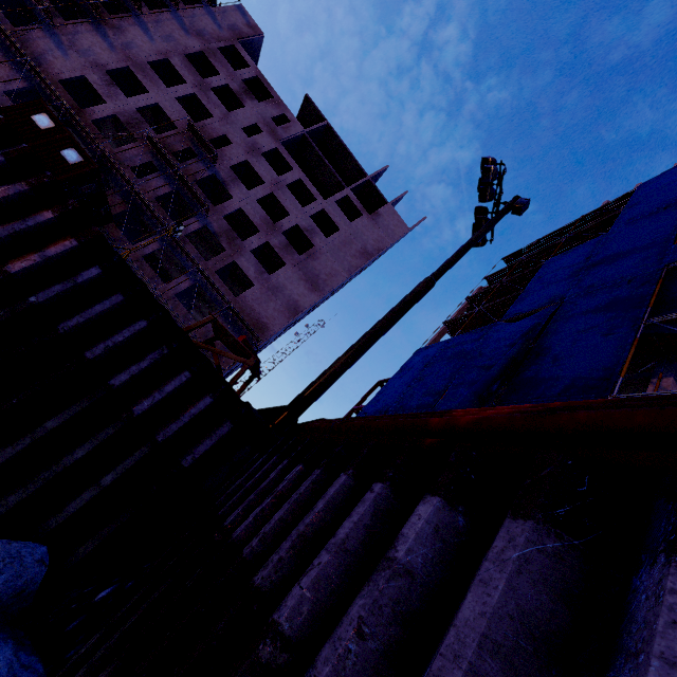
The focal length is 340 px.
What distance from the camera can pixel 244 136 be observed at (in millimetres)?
34656

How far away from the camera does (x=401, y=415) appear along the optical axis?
3539 millimetres

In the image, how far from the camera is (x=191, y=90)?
109ft

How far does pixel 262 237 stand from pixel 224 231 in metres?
3.53

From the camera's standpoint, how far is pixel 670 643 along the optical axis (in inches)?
30.0

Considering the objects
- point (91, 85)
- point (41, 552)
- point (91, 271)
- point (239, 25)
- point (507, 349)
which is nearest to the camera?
point (41, 552)

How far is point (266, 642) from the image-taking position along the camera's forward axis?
1639 millimetres

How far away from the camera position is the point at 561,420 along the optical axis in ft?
5.74

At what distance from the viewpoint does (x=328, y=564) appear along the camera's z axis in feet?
6.03

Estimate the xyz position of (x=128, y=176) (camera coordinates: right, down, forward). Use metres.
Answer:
(-17.86, -13.81, 28.80)

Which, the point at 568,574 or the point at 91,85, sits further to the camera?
the point at 91,85

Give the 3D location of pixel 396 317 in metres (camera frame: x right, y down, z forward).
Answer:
(1.37, -0.49, 8.02)

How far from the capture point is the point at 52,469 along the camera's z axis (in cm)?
423

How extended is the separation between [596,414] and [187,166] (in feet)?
122

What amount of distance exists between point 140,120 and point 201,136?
5.38m

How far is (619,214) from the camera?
23.5 metres

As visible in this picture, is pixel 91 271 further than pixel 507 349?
No

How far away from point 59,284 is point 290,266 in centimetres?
2933

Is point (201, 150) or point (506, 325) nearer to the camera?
point (506, 325)

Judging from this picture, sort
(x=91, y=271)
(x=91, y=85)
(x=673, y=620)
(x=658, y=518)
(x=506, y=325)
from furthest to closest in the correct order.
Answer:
(x=91, y=85) → (x=506, y=325) → (x=91, y=271) → (x=658, y=518) → (x=673, y=620)

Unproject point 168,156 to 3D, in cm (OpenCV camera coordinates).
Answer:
(-1451, -1559, 2892)

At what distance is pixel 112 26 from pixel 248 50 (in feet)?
45.8

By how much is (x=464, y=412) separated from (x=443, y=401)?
13.7m
